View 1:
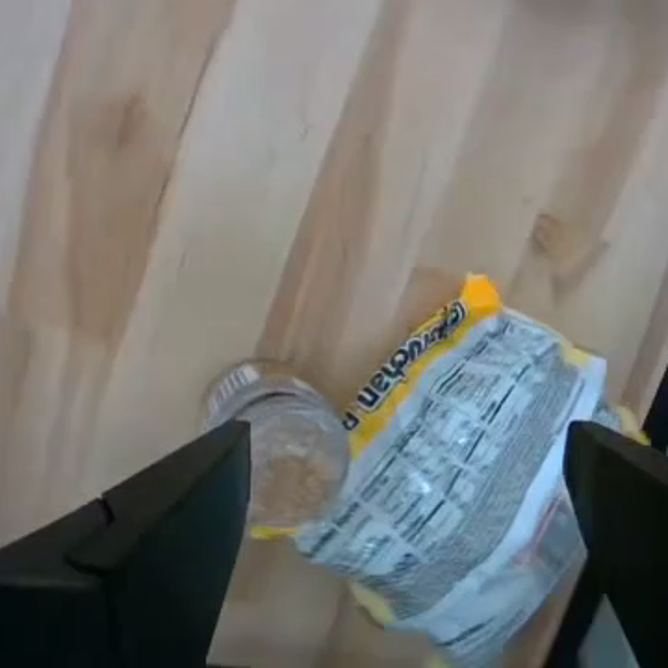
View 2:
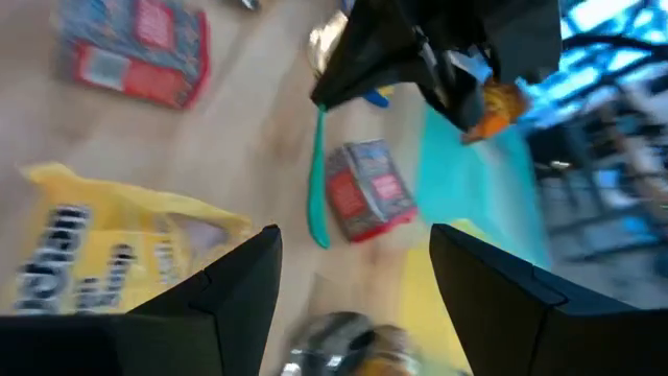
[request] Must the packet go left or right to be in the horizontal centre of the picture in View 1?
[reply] Left
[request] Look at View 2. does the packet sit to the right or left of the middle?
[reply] Left
